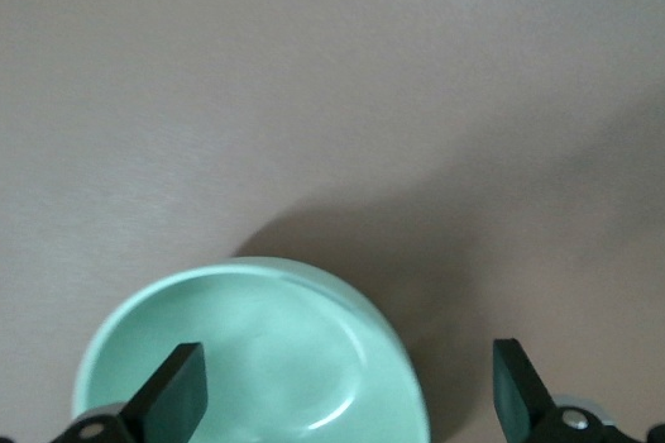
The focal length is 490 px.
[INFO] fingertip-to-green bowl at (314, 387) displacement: left: 0.02 metres, down: 0.05 metres and forward: 0.06 metres
